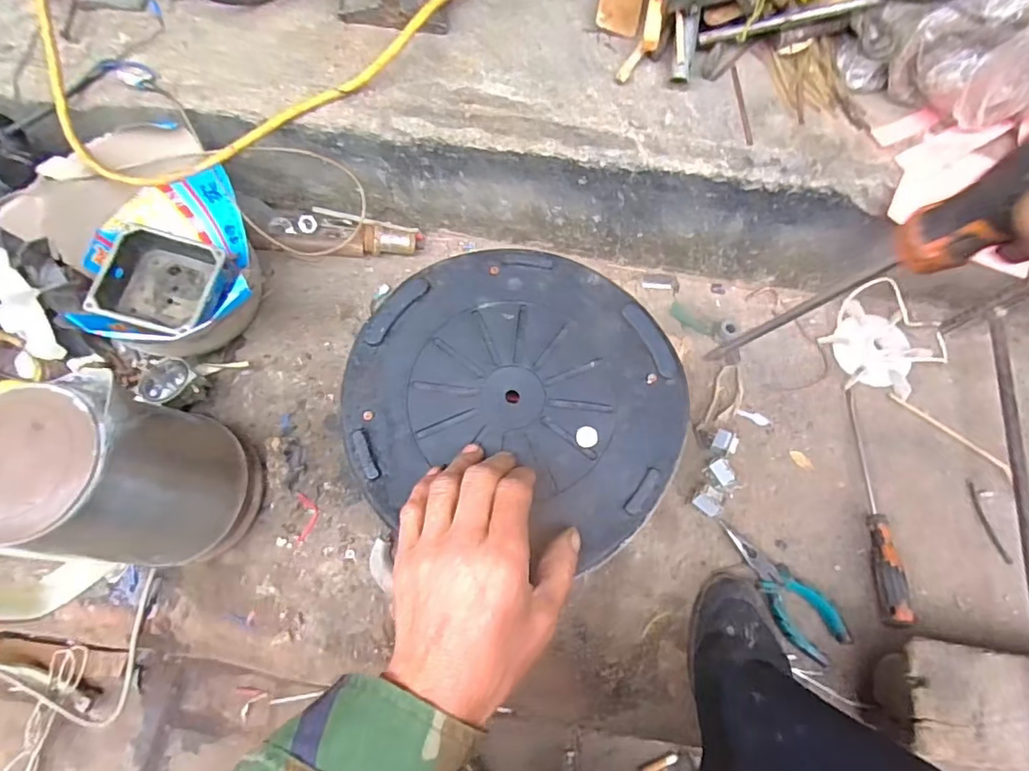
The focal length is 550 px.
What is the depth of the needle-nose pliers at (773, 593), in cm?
56.6
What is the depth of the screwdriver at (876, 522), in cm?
59.3
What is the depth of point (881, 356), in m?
0.650
